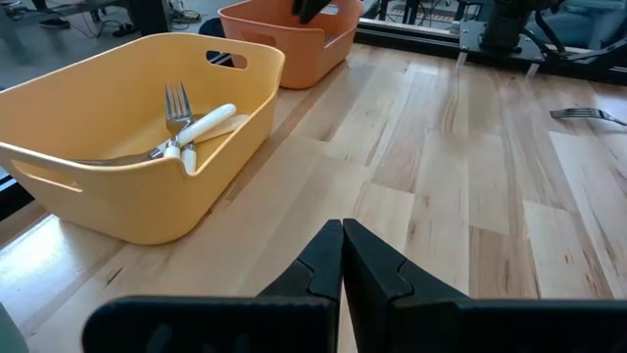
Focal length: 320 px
Suppose the planner mirrors the frame horizontally. Which side, right or left, holds the yellow bin seen at <83, 113>? Right.
Because of the yellow bin seen at <83, 113>, which side of the frame is the risky lane, left or right? Left.
